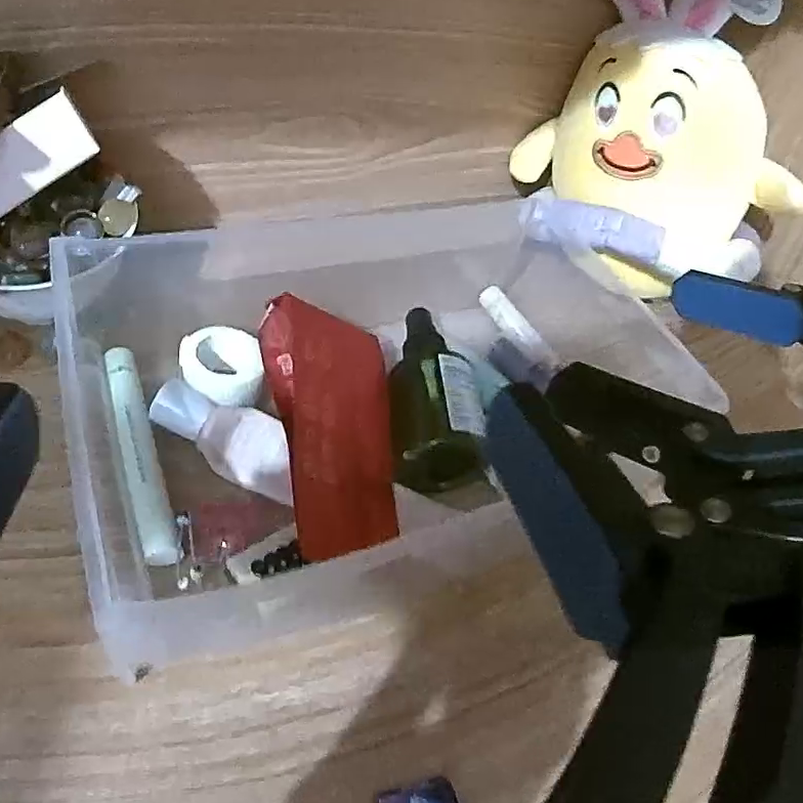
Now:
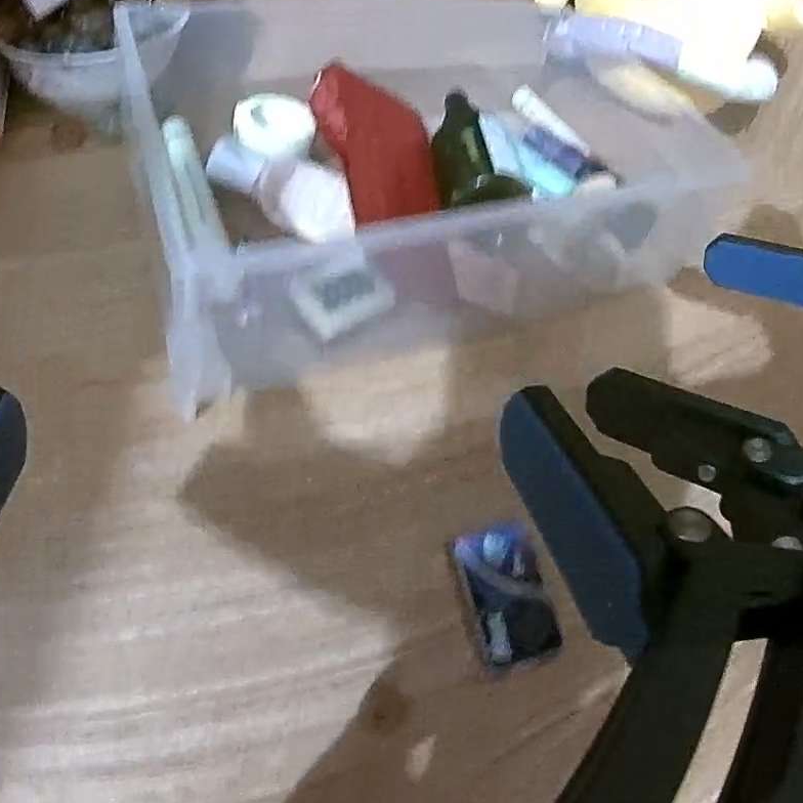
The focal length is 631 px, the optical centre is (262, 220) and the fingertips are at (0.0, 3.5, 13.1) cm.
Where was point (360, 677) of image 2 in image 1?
out of view
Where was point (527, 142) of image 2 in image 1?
[492, 361]
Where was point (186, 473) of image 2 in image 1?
[129, 733]
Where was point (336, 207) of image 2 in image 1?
[281, 462]
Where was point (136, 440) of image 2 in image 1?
[81, 699]
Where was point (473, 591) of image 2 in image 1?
out of view
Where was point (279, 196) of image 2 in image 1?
[223, 448]
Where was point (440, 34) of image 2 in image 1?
[406, 244]
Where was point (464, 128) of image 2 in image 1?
[424, 360]
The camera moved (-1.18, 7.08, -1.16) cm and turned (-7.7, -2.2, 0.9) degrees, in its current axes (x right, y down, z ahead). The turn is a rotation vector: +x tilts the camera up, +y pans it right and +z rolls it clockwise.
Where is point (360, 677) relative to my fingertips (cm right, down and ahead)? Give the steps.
In image 1: out of view, so can't triangulate
Depth ≈ 14.7 cm
Right of the camera ≈ 2.8 cm
Down from the camera ≈ 13.3 cm
From the fingertips = (right, down, depth) − fingertips = (2.8, 13.3, 14.7) − (0.0, 3.5, 13.1) = (2.8, 9.8, 1.6) cm
Between the fingers? no
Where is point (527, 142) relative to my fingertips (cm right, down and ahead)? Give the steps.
In image 1: (492, 361)
Lens distortion: too large to triangulate
Depth ≈ 32.1 cm
Right of the camera ≈ 14.5 cm
Down from the camera ≈ -4.3 cm
From the fingertips = (right, down, depth) − fingertips = (14.5, -4.3, 32.1) − (0.0, 3.5, 13.1) = (14.5, -7.8, 19.0) cm
Between the fingers? no
